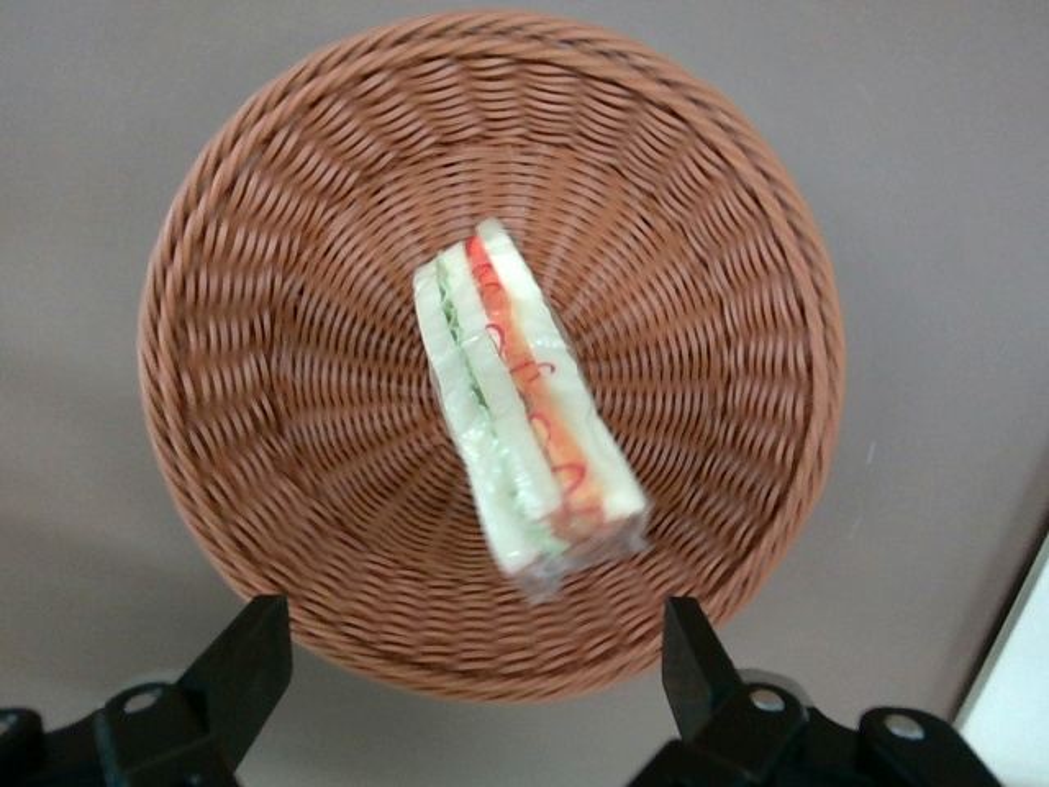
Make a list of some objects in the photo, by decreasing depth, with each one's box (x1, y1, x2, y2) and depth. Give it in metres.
brown wicker basket: [141, 13, 844, 700], 0.314 m
wrapped sandwich: [413, 220, 647, 600], 0.196 m

